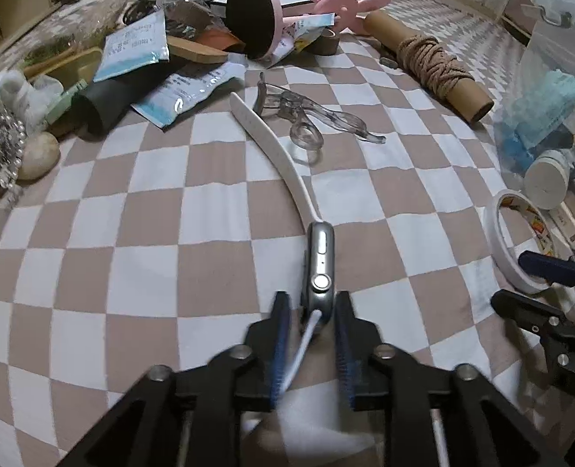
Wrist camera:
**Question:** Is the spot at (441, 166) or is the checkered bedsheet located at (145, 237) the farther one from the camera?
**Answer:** The spot at (441, 166).

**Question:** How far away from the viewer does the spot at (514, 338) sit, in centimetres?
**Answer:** Approximately 12 cm.

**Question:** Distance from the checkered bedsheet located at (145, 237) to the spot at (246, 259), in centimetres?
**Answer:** Approximately 6 cm.

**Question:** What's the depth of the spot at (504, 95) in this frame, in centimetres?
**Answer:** Approximately 25 cm.

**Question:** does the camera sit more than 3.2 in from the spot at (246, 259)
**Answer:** Yes.

